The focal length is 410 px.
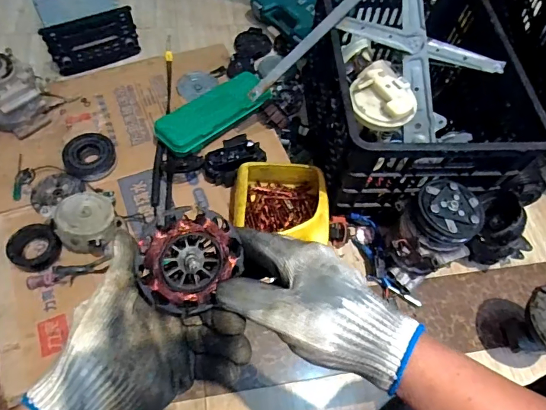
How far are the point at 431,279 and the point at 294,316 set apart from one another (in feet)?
2.162

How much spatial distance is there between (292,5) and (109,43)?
0.488m

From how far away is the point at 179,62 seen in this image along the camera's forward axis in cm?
108.0

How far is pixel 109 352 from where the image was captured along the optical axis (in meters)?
0.269

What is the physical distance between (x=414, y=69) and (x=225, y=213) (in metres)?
0.461

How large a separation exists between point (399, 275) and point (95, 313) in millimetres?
638

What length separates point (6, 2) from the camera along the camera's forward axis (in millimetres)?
1178

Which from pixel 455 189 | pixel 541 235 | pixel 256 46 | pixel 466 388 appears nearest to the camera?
pixel 466 388

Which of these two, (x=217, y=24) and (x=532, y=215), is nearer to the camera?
(x=532, y=215)

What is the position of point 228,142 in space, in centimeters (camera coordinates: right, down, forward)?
(-9.6, -13.5, 88.9)

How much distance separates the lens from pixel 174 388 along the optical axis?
1.033 feet

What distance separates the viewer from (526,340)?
75.0cm

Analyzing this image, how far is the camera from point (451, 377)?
0.253 meters

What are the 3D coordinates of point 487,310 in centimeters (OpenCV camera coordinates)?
(42.8, 21.0, 82.1)

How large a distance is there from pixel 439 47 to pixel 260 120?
412mm

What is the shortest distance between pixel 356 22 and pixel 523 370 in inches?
28.33

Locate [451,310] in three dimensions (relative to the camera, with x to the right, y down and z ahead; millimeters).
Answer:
(355, 209, 816)

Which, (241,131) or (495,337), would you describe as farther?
(241,131)

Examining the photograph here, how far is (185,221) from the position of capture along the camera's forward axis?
0.300 metres

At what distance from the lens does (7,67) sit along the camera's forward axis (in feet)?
2.816

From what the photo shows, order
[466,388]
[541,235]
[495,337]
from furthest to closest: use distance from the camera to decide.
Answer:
[541,235], [495,337], [466,388]

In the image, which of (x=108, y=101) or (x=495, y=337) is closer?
(x=495, y=337)

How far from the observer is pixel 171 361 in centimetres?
31.6
